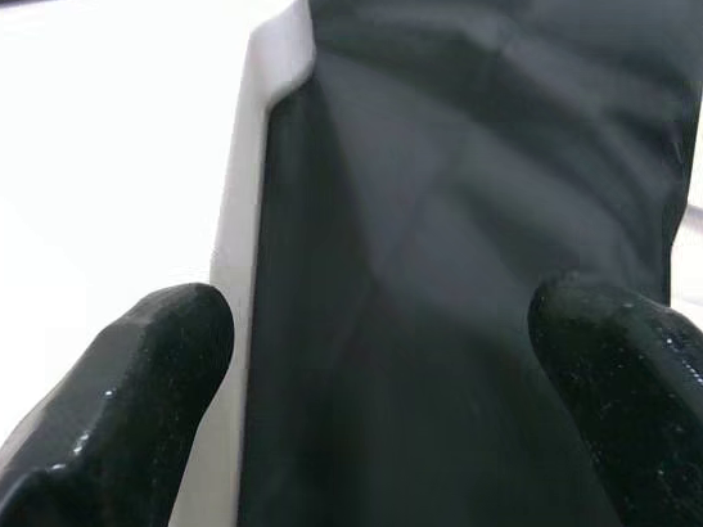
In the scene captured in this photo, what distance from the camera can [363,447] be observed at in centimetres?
12.8

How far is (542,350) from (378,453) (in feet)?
0.167

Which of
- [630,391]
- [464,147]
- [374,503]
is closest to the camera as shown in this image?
[630,391]

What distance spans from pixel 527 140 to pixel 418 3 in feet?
0.308

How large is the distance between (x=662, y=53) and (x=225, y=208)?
0.615 ft

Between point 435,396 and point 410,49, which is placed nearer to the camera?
point 435,396

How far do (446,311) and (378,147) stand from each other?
73mm

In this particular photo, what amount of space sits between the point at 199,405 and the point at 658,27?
0.234 m

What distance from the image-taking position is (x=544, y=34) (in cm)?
21.3

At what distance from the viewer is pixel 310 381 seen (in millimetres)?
141

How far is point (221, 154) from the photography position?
14.4 cm

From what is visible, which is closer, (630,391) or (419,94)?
(630,391)

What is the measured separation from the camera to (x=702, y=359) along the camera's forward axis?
65mm

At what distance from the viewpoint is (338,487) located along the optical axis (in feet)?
0.409

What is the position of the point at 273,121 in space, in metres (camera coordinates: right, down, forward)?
(-0.031, -0.056, 0.203)

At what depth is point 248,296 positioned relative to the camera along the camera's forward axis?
0.459ft

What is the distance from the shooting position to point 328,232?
0.172m

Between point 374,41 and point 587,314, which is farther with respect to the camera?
point 374,41

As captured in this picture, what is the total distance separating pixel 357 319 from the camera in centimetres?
15.2

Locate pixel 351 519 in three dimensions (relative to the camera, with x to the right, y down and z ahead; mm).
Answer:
(0, 60, 120)

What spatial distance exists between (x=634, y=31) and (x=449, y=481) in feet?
0.644

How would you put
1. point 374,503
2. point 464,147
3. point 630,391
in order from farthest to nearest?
point 464,147 > point 374,503 > point 630,391

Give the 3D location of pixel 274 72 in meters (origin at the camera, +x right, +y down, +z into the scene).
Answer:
(-0.027, -0.068, 0.183)
